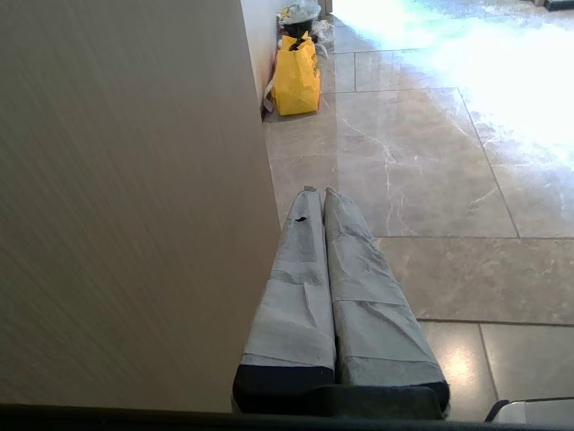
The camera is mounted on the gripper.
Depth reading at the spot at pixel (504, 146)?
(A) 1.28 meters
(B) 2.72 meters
(A) 1.28 meters
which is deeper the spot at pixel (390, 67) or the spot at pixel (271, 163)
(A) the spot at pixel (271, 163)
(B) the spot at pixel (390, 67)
(B) the spot at pixel (390, 67)
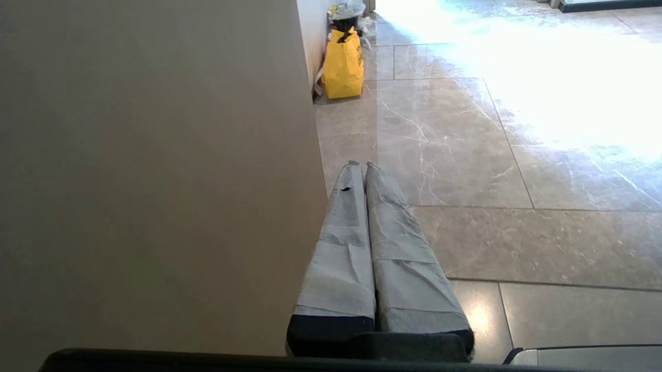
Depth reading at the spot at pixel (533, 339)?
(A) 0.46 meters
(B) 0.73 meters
(B) 0.73 meters
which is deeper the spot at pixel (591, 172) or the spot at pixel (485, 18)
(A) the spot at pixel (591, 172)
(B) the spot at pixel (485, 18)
(B) the spot at pixel (485, 18)
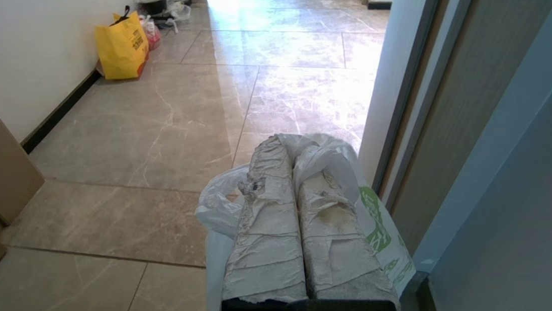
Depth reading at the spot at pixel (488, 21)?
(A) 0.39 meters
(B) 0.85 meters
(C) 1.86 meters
(A) 0.39 meters
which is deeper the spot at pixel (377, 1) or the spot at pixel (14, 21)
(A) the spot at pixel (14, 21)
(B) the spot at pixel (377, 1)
(B) the spot at pixel (377, 1)
